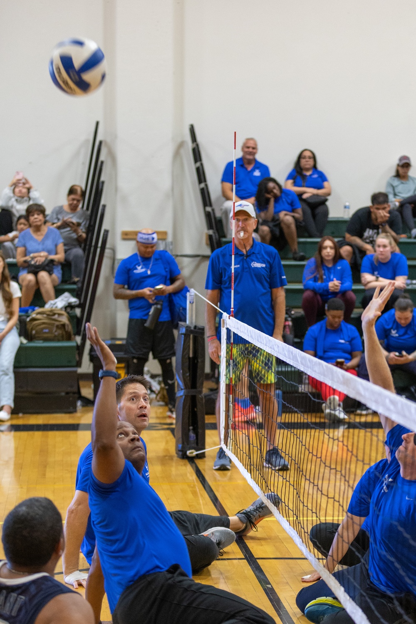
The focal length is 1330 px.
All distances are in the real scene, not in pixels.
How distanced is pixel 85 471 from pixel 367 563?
1432 millimetres

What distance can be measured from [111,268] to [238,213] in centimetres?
1027

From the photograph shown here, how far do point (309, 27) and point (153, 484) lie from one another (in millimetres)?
13205

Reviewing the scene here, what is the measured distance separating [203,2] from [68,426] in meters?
9.47

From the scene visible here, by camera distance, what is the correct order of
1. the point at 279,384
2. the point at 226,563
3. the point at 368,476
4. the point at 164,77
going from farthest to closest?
the point at 164,77 → the point at 279,384 → the point at 226,563 → the point at 368,476

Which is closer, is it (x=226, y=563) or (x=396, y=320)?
(x=226, y=563)

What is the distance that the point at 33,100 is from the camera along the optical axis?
21672mm

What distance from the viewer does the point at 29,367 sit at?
16.1m

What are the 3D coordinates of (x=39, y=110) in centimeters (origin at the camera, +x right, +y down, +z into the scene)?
(-276, -329, 2173)

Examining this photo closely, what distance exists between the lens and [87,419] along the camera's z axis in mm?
15500

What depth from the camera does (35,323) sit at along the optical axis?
16.7m

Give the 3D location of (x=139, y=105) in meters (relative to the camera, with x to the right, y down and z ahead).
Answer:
(-1.06, -3.19, 20.52)

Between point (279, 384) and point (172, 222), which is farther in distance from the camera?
point (172, 222)

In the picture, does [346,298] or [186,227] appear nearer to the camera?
[346,298]

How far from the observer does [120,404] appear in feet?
22.7

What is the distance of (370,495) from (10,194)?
14.9 meters

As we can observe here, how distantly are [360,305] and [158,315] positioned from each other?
4.67 m

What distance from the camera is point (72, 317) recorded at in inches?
736

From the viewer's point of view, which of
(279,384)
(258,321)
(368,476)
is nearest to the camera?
(368,476)

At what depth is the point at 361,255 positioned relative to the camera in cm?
2025

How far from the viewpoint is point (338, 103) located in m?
22.8

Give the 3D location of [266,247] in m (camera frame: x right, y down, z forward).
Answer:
(0.52, -0.57, 11.80)

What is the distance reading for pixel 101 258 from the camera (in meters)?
18.3
